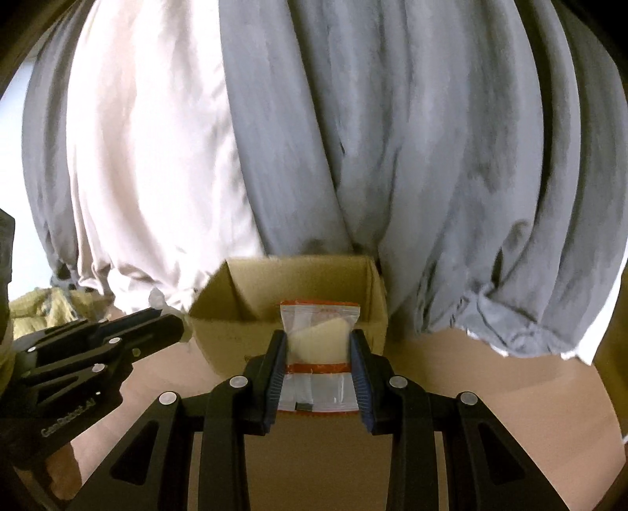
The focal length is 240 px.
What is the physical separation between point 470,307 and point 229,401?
0.454 meters

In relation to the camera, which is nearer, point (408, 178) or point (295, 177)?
point (408, 178)

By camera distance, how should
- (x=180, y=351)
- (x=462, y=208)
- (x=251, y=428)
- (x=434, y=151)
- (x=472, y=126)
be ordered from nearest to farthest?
1. (x=251, y=428)
2. (x=434, y=151)
3. (x=472, y=126)
4. (x=462, y=208)
5. (x=180, y=351)

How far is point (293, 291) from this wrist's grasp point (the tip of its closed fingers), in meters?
0.262

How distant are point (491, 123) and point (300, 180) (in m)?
0.281

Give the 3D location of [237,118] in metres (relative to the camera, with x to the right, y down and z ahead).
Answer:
(-0.129, -0.242, 0.315)

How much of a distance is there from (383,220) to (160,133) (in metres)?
0.365

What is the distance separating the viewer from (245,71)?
0.833 ft

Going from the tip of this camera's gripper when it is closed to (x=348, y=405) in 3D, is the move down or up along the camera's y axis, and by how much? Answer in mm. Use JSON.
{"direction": "down", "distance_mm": 30}

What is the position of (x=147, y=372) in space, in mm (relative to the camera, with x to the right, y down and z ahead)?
(-317, 190, 338)

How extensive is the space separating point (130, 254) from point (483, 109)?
0.670 meters

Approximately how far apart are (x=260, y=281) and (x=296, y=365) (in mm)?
285

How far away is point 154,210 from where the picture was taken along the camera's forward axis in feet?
1.264

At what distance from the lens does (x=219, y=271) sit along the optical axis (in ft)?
1.139

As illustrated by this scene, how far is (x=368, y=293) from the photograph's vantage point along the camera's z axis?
0.362m

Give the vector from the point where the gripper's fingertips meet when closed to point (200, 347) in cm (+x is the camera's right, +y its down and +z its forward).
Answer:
(-15.2, 6.2, 14.3)

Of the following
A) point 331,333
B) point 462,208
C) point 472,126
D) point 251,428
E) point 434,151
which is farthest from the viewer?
point 462,208

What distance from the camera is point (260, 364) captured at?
0.089 m

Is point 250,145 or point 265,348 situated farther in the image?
point 250,145

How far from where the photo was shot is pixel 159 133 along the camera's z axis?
26.2 cm

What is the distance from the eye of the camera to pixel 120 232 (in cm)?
35.7

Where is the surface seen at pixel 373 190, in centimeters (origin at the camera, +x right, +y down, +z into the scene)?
(7.3, -10.7, 30.5)

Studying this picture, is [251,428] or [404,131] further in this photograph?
[404,131]

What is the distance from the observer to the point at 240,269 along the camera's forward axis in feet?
1.224

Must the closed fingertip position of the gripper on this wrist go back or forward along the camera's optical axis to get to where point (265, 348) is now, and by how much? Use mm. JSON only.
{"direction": "forward", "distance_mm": 129}

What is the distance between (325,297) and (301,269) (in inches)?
2.46

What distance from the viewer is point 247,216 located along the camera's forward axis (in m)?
0.385
